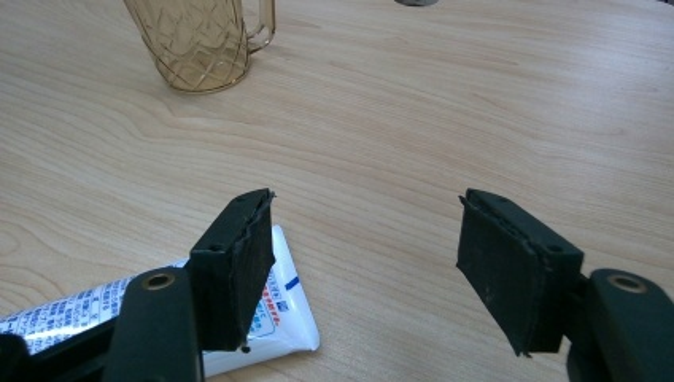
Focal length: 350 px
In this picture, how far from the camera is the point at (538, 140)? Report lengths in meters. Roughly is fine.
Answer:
That's 0.22m.
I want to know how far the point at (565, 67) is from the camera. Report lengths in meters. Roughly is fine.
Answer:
Roughly 0.28m.
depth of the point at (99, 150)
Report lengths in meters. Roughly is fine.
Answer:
About 0.22m.
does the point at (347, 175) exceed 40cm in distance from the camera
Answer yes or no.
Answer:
no
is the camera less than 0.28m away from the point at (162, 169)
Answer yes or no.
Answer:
yes
